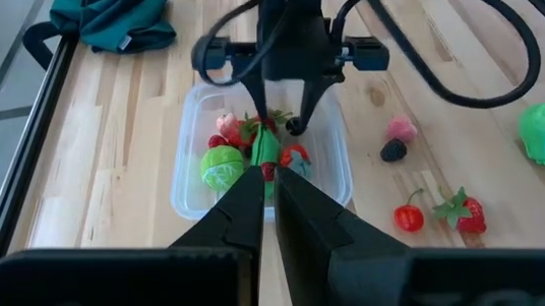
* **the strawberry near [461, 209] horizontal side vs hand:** right
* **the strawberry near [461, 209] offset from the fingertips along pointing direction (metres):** 0.162
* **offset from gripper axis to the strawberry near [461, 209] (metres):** right by 0.191; down by 0.121
